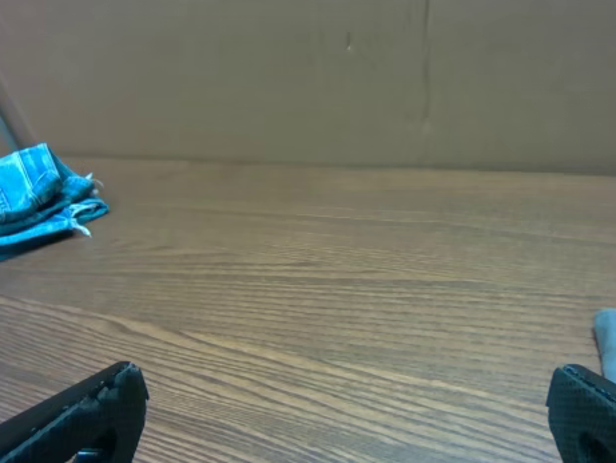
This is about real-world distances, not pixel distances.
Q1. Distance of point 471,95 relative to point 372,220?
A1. Approximately 210 mm.

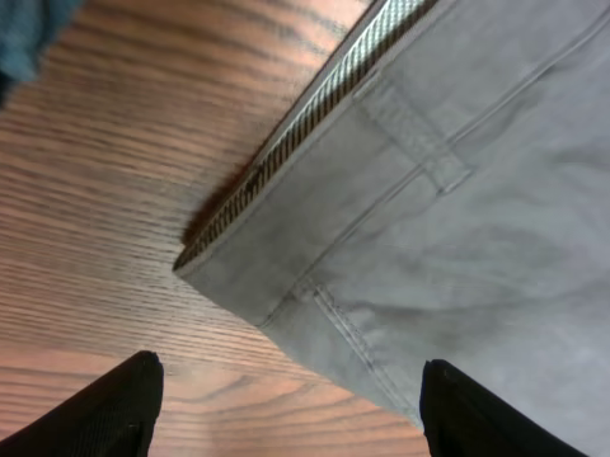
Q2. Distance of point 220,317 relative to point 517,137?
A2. Approximately 137 mm.

